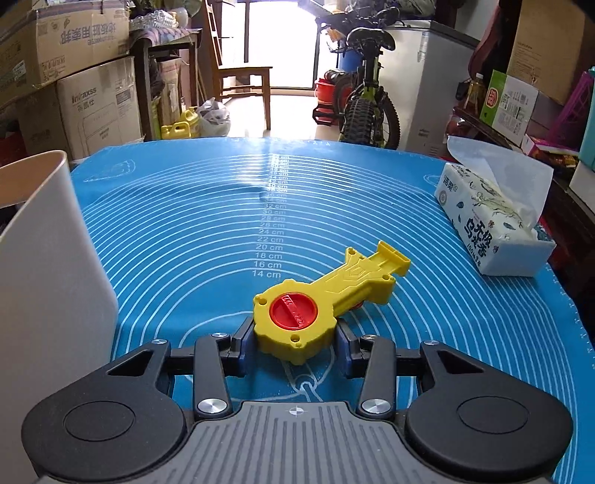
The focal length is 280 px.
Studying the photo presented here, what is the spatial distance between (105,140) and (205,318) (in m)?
0.855

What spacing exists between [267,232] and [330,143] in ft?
0.762

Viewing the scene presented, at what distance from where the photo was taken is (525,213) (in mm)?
190

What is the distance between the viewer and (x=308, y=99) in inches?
94.54

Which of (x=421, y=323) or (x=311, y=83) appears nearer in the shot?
(x=421, y=323)

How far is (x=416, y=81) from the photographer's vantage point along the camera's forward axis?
0.989 m

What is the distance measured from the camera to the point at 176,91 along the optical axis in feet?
3.817

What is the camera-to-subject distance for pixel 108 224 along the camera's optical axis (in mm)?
239

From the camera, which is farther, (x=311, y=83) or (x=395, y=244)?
(x=311, y=83)

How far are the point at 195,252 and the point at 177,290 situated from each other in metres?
0.040

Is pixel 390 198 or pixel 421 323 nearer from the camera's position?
pixel 421 323

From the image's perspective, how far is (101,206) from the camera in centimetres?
26.1

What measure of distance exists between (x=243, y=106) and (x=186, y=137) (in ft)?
3.364

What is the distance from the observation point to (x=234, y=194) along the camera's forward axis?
0.922 ft

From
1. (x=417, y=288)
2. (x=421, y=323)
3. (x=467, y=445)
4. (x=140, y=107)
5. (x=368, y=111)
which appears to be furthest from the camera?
(x=140, y=107)

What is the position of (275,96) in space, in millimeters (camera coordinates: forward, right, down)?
(2384, -223, -1620)

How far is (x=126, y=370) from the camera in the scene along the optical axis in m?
0.073

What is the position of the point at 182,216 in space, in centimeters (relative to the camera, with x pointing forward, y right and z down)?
(25.1, -11.2, -4.4)

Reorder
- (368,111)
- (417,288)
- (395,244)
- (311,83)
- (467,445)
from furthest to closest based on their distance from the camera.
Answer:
(311,83) → (368,111) → (395,244) → (417,288) → (467,445)

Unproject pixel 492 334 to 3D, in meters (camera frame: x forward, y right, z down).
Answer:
(0.174, 0.153, 0.057)

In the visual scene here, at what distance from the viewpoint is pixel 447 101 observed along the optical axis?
97.6 centimetres

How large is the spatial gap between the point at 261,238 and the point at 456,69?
128.1 centimetres

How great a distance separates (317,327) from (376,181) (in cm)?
25.2
